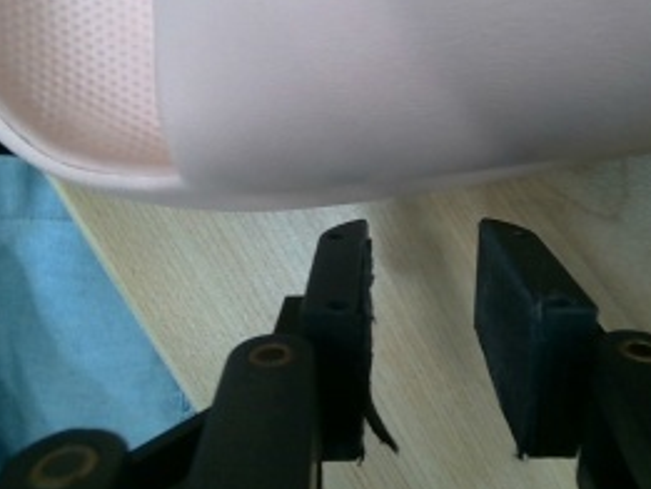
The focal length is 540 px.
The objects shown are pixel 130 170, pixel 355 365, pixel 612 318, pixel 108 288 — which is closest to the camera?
pixel 355 365

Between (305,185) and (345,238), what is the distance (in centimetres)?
1.2

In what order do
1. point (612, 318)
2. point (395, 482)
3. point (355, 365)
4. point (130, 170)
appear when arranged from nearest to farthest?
point (355, 365) → point (130, 170) → point (612, 318) → point (395, 482)

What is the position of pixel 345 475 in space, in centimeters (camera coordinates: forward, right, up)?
(14.7, 0.6, -6.1)

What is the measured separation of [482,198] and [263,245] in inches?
2.13

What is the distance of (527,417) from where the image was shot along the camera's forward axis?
0.074 meters

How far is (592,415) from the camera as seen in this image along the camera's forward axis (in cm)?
6.7

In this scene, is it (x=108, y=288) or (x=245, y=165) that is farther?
(x=108, y=288)

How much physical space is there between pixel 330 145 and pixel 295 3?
20mm

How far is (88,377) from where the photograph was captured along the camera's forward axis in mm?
238

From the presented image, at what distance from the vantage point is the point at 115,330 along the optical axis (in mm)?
232

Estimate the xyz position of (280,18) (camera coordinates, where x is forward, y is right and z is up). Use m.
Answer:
(0.064, -0.005, 0.027)

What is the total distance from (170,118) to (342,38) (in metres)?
0.030

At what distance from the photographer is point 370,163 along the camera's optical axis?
0.079m

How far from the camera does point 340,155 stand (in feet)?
0.256

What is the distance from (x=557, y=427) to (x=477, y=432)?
0.067 meters

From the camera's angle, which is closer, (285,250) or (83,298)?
(285,250)

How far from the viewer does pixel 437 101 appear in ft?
0.220

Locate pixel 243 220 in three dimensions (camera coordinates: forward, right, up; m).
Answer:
(0.135, -0.020, 0.006)

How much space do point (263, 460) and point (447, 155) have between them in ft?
0.152

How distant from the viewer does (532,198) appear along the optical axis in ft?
0.392

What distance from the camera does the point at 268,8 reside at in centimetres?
6.4
